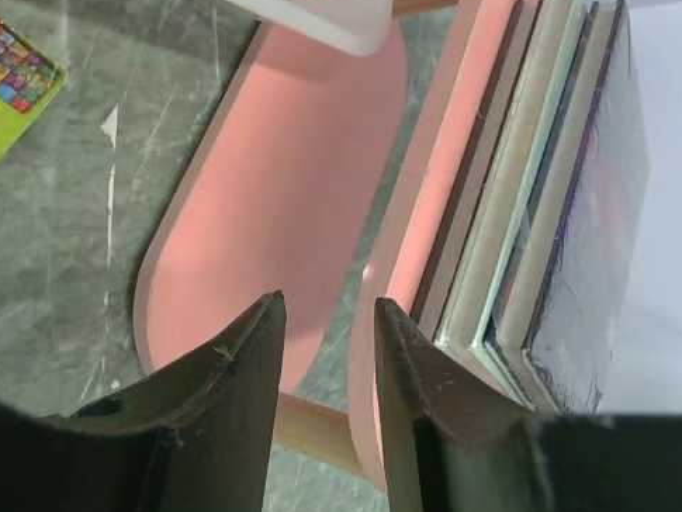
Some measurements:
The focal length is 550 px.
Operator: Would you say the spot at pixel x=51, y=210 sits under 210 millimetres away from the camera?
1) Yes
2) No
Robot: 2
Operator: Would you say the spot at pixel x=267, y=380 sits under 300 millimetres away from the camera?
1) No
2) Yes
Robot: 2
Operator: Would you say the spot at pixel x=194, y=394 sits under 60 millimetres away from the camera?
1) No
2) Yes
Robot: 1
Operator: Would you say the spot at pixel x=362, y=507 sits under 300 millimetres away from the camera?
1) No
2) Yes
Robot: 1
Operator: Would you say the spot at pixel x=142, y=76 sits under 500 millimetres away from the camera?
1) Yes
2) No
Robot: 1
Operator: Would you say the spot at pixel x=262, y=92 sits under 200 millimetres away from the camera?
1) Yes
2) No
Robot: 2
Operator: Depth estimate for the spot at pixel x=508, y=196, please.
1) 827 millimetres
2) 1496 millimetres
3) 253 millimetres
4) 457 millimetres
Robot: 3
